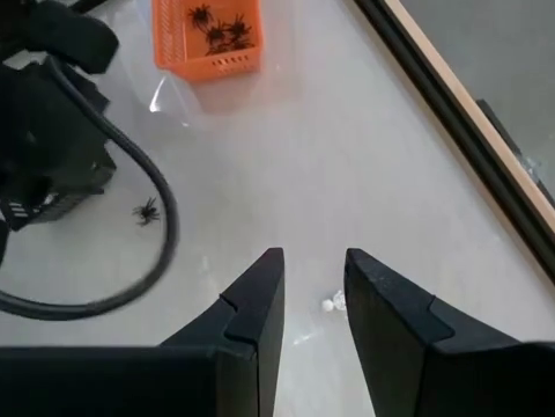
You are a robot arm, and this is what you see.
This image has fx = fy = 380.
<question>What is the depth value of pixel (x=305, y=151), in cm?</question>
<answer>40.7 centimeters</answer>
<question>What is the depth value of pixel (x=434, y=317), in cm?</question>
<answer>6.7 centimeters</answer>
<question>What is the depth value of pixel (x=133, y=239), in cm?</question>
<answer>41.7 centimeters</answer>
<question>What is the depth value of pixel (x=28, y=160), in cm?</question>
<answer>21.2 centimeters</answer>
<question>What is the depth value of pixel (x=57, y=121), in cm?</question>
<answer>21.3 centimeters</answer>
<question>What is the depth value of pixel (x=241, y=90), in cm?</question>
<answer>43.3 centimeters</answer>
